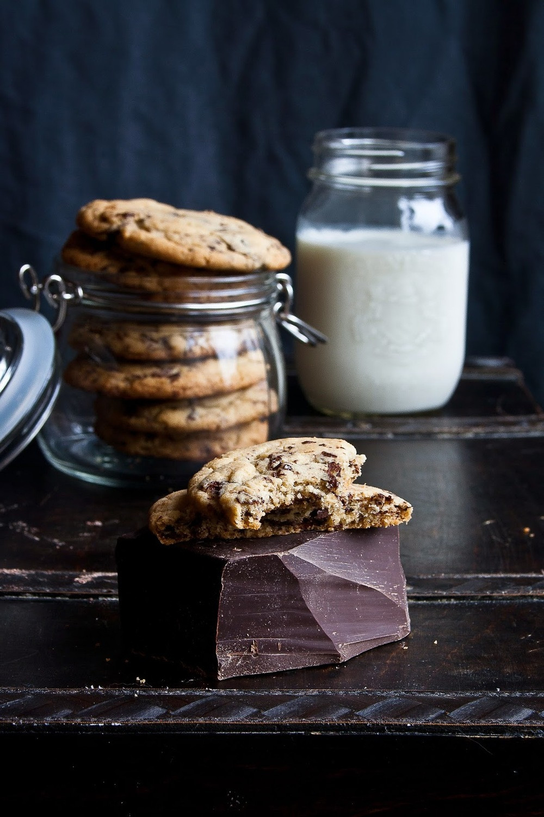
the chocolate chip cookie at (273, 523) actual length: 86mm.
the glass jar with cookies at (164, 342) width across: 110mm.
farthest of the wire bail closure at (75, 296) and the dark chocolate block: The wire bail closure.
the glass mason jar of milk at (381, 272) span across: 80mm.
